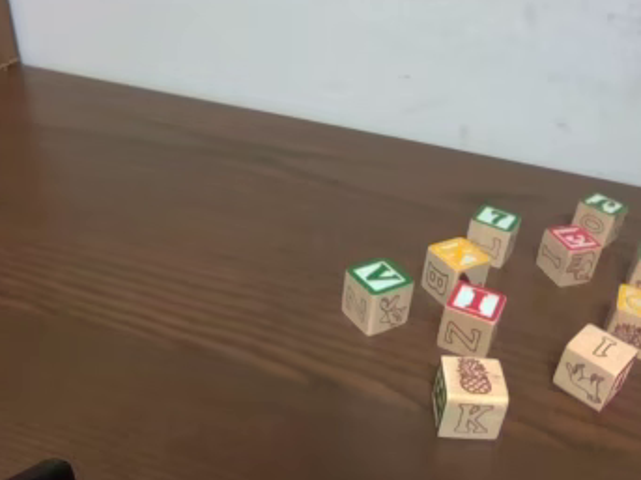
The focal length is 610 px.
Input: Determine whether the block seen at (470, 393) must move left or right to become horizontally centred in the image.
Output: Left.
Input: Is the block seen at (470, 393) too wide to go between the gripper's fingers at their full opening of 1 cm? Yes or no?
Output: Yes.
